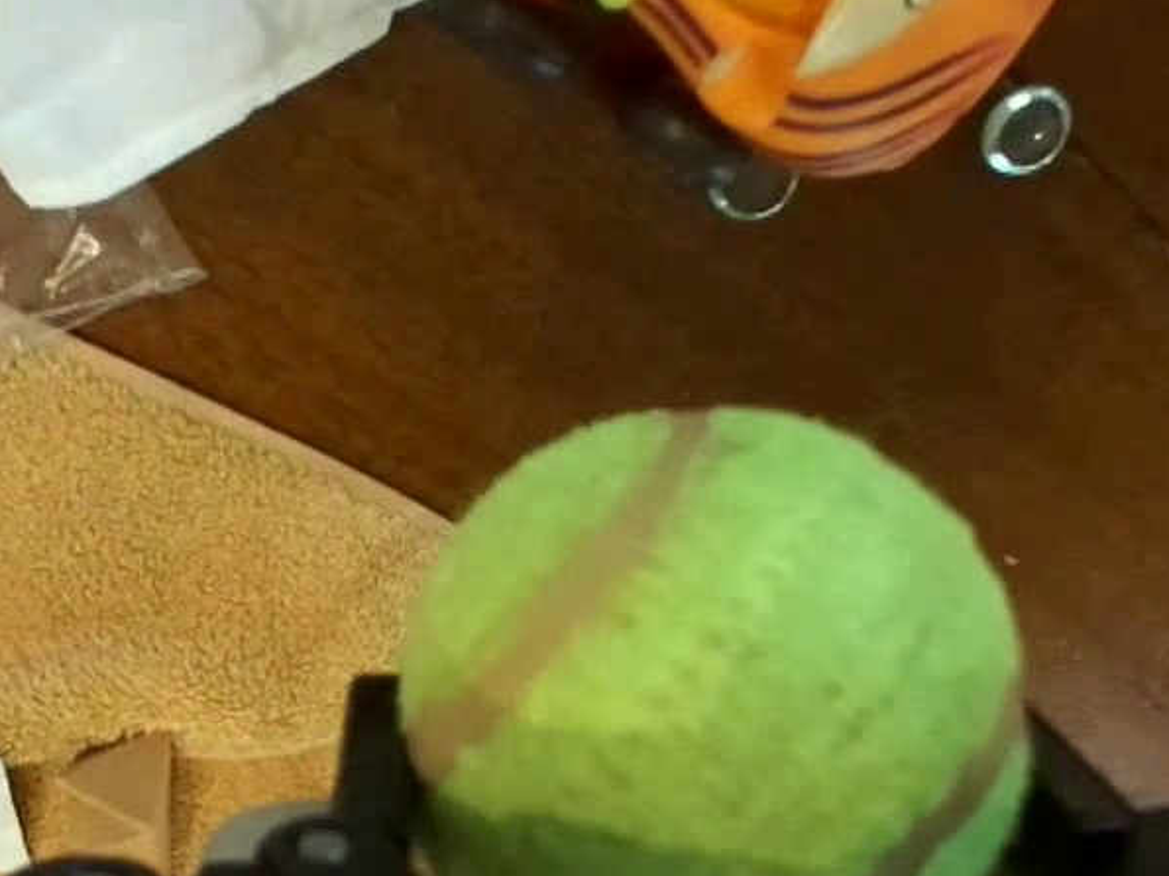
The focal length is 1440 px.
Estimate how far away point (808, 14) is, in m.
0.227
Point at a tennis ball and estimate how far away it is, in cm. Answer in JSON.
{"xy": [716, 723], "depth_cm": 12.1}
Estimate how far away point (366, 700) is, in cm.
15.4
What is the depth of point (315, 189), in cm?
28.7
